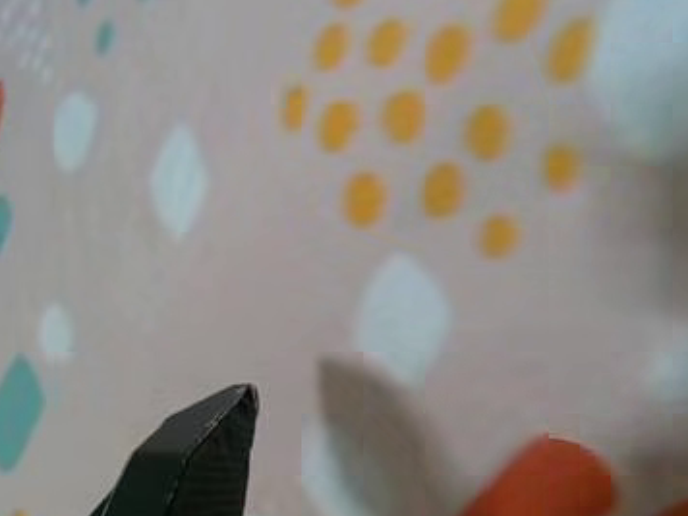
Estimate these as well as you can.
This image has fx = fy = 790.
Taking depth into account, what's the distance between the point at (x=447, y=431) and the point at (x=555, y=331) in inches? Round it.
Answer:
1 inch
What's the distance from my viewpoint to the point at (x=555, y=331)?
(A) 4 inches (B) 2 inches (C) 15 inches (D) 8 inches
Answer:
(A)
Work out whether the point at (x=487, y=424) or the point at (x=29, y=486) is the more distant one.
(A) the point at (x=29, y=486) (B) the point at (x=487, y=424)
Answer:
(A)
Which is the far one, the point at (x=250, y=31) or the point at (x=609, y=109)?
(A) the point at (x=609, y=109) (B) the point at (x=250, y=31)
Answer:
(B)
